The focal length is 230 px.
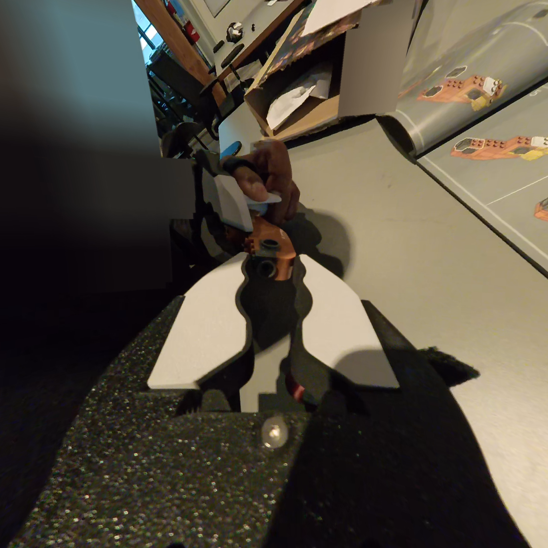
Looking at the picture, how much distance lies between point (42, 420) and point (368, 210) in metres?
0.32

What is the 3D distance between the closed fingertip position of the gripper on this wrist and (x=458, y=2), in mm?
506

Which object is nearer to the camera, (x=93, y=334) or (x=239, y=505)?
(x=239, y=505)

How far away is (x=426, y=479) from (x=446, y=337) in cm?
14.7

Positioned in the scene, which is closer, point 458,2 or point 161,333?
point 161,333

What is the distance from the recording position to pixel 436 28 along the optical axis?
1.097 feet

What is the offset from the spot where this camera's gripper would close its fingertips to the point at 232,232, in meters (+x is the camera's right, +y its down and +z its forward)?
(-0.031, -0.021, 0.025)

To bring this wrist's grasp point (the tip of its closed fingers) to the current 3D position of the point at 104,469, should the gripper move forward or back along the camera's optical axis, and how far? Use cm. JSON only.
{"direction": "back", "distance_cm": 10.0}

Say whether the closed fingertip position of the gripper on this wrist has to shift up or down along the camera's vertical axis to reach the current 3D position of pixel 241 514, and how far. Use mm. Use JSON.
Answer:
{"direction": "down", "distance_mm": 51}

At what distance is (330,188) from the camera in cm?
29.9

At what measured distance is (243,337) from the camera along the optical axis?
76 mm

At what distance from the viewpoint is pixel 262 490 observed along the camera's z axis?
42 millimetres

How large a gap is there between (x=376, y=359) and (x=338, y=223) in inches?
8.47

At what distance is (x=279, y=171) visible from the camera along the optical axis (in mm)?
199

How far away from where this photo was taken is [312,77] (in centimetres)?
40.5

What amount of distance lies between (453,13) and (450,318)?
0.45 meters

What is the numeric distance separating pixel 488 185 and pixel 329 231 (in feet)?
0.45

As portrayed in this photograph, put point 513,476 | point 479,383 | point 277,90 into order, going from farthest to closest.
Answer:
point 277,90
point 479,383
point 513,476

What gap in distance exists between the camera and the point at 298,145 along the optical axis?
1.300 feet

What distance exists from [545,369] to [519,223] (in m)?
0.10

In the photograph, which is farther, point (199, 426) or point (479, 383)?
point (479, 383)

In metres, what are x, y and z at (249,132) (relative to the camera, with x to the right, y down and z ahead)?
(-0.060, -0.345, 0.559)

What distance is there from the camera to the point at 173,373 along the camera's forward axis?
65 mm

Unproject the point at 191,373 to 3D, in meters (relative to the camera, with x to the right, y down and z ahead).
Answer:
(-0.023, 0.028, 0.065)

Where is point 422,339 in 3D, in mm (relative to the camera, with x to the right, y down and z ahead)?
(108, 47, 166)

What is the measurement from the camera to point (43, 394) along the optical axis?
162mm

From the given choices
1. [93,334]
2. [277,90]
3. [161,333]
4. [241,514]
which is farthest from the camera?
[277,90]
